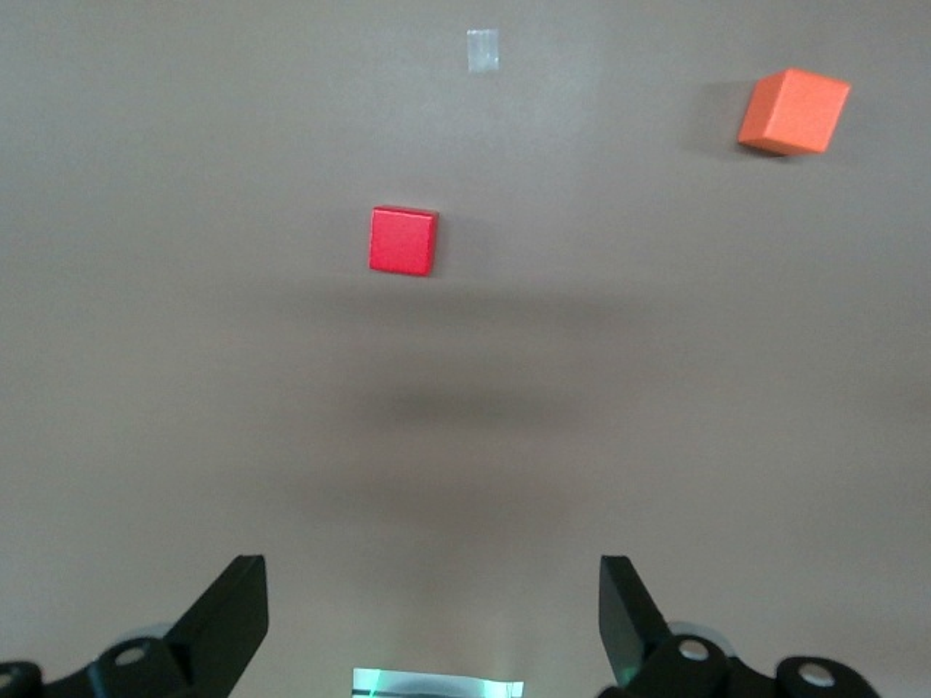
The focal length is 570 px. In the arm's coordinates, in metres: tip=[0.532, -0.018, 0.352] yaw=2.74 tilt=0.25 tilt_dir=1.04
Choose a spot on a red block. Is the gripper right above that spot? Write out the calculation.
Red block: at (402, 243)
Spot straight below the gripper: (470, 293)
Gap right in the image ≈ -0.052 m
Gap up in the image ≈ 0.051 m
Image right, in the arm's axes = (cos(yaw), sin(yaw)) = (cos(2.74), sin(2.74)) = (-0.920, 0.391)
Image up, in the arm's axes = (-sin(yaw), cos(yaw)) = (-0.391, -0.920)
Move = gap right * image right + gap up * image up = -0.052 * (-0.920, 0.391) + 0.051 * (-0.391, -0.920) = (0.028, -0.067) m
Goal = tip + move = (0.532, -0.018) + (0.028, -0.067) = (0.560, -0.085) m
Length of the move = sqrt(0.028^2 + (-0.067)^2) = 0.073 m
Lined up (within 0.02 m)? 0.073 >= 0.02, so no
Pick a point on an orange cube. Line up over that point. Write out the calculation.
Orange cube: at (793, 112)
Spot straight below the gripper: (470, 293)
Gap right in the image ≈ 0.244 m
Gap up in the image ≈ 0.143 m
Image right, in the arm's axes = (cos(yaw), sin(yaw)) = (cos(2.74), sin(2.74)) = (-0.920, 0.391)
Image up, in the arm's axes = (-sin(yaw), cos(yaw)) = (-0.391, -0.920)
Move = gap right * image right + gap up * image up = 0.244 * (-0.920, 0.391) + 0.143 * (-0.391, -0.920) = (-0.280, -0.036) m
Goal = tip + move = (0.532, -0.018) + (-0.280, -0.036) = (0.252, -0.054) m
Length of the move = sqrt((-0.280)^2 + (-0.036)^2) = 0.282 m
Lined up before moving (within 0.02 m)? 0.282 >= 0.02, so no
